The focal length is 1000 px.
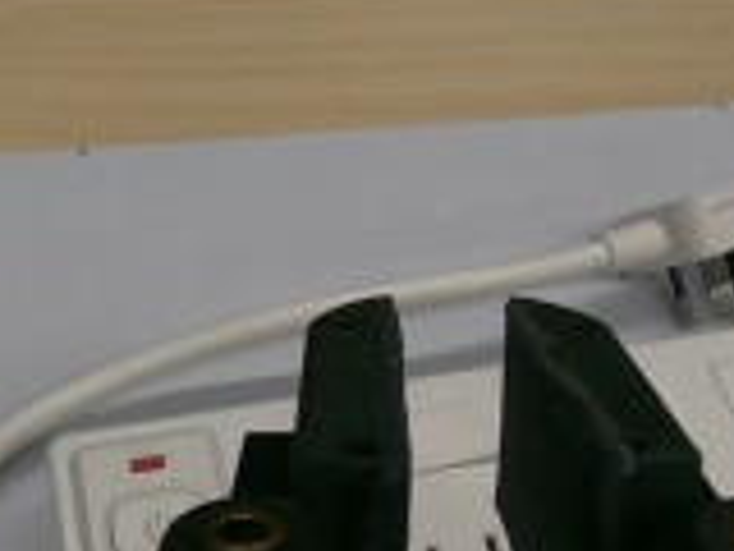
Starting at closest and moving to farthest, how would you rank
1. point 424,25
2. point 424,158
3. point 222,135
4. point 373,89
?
point 424,158 < point 222,135 < point 373,89 < point 424,25

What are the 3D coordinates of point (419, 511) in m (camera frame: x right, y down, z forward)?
(0.011, 0.048, 0.199)

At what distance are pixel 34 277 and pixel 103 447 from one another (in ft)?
0.23

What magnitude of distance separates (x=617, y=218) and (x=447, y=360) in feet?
0.24

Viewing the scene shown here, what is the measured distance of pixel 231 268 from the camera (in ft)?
0.85

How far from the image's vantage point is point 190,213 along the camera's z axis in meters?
0.27

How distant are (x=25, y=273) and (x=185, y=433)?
0.07m

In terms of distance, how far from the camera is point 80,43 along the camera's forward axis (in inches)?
12.90

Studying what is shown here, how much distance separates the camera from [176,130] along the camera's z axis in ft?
1.02

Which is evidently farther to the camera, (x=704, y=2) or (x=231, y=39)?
(x=704, y=2)

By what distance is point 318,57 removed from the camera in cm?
34.0

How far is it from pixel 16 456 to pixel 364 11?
20.5 cm

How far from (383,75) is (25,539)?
0.20 metres

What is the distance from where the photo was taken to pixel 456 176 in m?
0.29

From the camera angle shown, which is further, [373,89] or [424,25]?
[424,25]

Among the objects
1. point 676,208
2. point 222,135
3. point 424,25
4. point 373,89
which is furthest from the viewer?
point 424,25

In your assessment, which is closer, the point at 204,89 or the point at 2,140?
the point at 2,140

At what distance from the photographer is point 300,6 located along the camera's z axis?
353 mm

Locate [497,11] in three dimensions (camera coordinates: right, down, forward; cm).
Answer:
(4.7, -9.4, 36.7)

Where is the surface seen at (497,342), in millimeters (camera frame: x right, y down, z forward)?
(34, 18, 258)

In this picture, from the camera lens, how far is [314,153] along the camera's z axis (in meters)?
0.29

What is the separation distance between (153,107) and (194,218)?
0.213 ft

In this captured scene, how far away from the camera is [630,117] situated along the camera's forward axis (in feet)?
1.03
